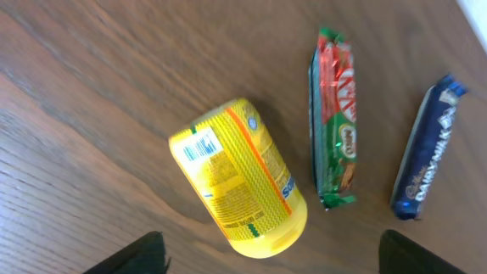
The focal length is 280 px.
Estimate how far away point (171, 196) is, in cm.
19.2
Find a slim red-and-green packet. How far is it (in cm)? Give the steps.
Location: (333, 94)
Edge pixels: (331, 29), (334, 207)
Span in pixels = sqrt((334 - 331)^2 + (207 - 29)^2) = 178 px
Actual span ≈ 13.9 cm
Distance from the camera = focal length * actual span / span in pixels = 280 * 13.9 / 178 = 21.9 cm
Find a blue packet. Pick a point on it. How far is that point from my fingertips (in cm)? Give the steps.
Where the fingertips would meet: pixel (268, 252), depth ≈ 9.5 cm
Blue packet: pixel (433, 127), depth ≈ 26.4 cm
Forward = object depth - fingertip depth = 26.4 - 9.5 = 16.9 cm
Right of the fingertips ≈ 15.8 cm
Down from the fingertips ≈ -5.8 cm
Total distance = sqrt(forward^2 + right^2 + down^2) = sqrt(16.9^2 + 15.8^2 + (-5.8)^2) = 23.9 cm
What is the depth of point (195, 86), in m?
0.192
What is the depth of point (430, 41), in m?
0.281
